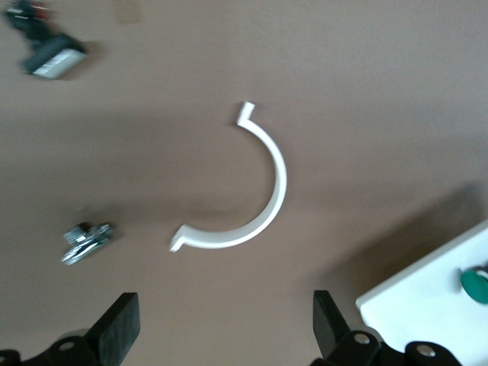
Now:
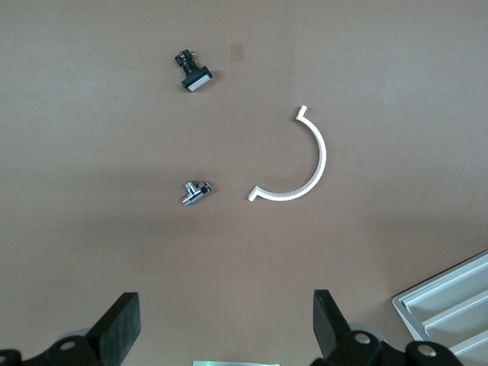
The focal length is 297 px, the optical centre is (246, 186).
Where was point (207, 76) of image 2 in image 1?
[74, 52]
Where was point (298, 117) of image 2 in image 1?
[240, 122]
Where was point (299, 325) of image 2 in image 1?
out of view
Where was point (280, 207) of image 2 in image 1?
[219, 256]
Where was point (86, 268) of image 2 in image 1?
out of view
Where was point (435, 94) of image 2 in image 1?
[444, 81]
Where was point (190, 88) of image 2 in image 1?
[45, 73]
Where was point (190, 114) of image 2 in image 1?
[56, 118]
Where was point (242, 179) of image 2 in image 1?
[158, 217]
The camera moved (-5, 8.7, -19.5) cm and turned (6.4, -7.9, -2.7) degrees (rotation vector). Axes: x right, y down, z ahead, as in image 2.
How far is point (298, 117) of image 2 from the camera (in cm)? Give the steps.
Same point in image 1: (240, 122)
Lens distortion: small
Without the rotation = (240, 122) rotated by (-6.4, 7.9, 2.7) degrees = (283, 156)
Disparity in y = 156 − 117 = 39 px
Pixels from centre = 156 − 186 = -30 px
Depth = (focal length × move down − pixels from centre × move ahead) / disparity = (297 × 8.7 − (-30) × (-19.5)) / 39 = (2583.9 − 585) / 39 = 1998.9 / 39 = 51.3 cm
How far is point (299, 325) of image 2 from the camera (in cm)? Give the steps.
Same point in image 1: out of view, so can't triangulate
Depth ≈ 62.2 cm
